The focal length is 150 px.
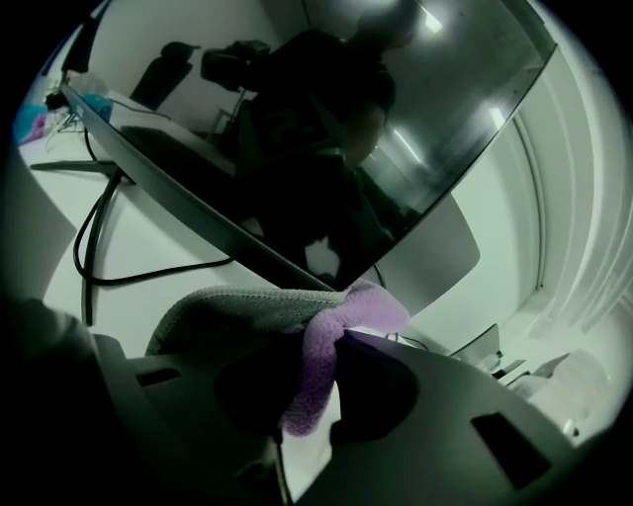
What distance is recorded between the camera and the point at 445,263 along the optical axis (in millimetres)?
209

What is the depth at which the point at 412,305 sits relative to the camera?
0.260m

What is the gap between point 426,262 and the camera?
20.8 centimetres

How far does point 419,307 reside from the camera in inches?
10.43

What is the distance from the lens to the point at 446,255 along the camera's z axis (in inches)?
7.96

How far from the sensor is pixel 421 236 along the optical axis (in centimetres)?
19.1

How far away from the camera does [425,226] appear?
186mm

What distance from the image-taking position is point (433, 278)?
225mm
